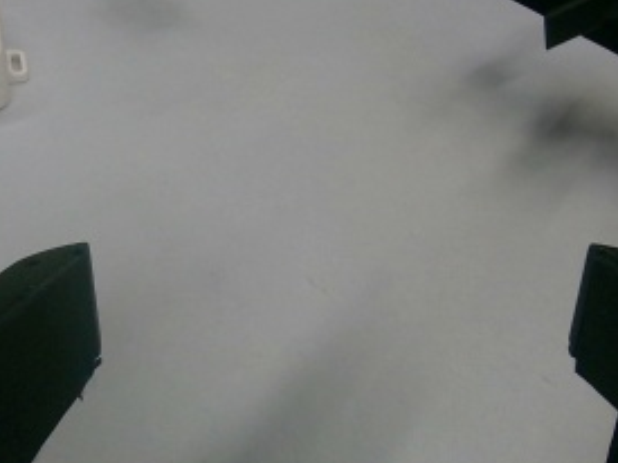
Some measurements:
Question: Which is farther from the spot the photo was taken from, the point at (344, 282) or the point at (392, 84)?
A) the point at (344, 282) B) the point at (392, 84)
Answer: B) the point at (392, 84)

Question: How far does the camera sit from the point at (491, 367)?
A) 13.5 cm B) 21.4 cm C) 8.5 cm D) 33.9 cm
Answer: B) 21.4 cm

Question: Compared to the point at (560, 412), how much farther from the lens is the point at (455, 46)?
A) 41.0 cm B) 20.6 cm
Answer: B) 20.6 cm

